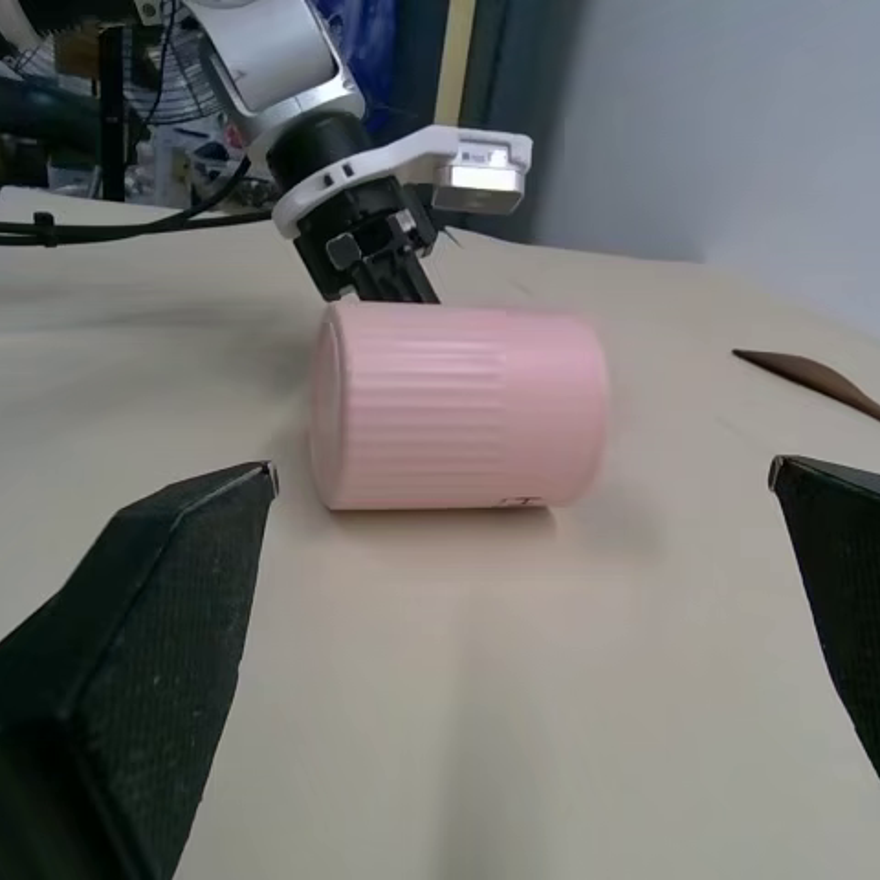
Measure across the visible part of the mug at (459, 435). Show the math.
Real span ≈ 7.2 cm
Edges: (459, 308), (459, 508)
Span in the image = 508 − 308 = 200 px
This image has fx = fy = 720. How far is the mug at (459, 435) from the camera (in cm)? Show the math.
Depth = focal length × real span / span in the image = 720 × 7.2 / 200 = 25.9 cm
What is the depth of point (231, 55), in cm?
28.9
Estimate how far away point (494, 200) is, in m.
0.326
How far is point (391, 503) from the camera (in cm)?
25.8
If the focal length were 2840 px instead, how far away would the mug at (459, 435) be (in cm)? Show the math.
Depth = focal length × real span / span in the image = 2840 × 7.2 / 200 = 102.2 cm
